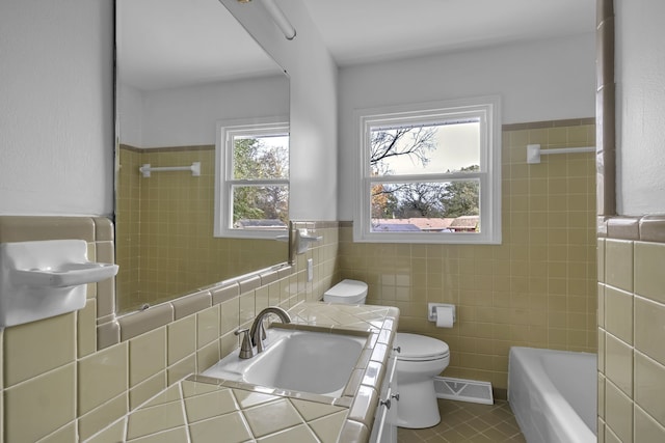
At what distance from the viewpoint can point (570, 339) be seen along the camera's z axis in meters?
2.24

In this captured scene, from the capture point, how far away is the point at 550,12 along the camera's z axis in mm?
2027

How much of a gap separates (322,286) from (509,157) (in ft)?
5.23

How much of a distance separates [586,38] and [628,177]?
2131 mm

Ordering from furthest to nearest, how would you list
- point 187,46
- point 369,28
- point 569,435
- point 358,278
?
point 358,278 > point 369,28 > point 569,435 > point 187,46

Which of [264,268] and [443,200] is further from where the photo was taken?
[443,200]

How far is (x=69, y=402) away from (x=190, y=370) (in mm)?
360

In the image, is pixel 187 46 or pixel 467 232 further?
pixel 467 232

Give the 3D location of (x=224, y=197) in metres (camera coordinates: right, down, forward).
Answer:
(-0.38, -0.08, 1.17)

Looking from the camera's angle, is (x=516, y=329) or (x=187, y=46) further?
(x=516, y=329)

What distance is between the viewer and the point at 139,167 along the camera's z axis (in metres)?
0.81

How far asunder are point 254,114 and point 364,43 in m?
1.39

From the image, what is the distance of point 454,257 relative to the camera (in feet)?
8.06

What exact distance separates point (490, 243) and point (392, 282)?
77cm

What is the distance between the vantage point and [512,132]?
234 cm

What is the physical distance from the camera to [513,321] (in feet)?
7.68

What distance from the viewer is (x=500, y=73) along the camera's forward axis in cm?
238

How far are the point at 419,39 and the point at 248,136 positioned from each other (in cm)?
165

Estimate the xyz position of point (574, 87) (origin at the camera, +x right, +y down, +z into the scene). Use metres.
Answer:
(1.62, -0.90, 2.23)

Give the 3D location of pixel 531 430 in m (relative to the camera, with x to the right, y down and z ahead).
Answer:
(1.08, 1.14, 1.81)

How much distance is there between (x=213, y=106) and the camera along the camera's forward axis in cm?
111

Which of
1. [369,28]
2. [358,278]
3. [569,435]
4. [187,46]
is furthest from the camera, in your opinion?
[358,278]

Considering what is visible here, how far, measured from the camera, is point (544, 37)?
2.28 meters
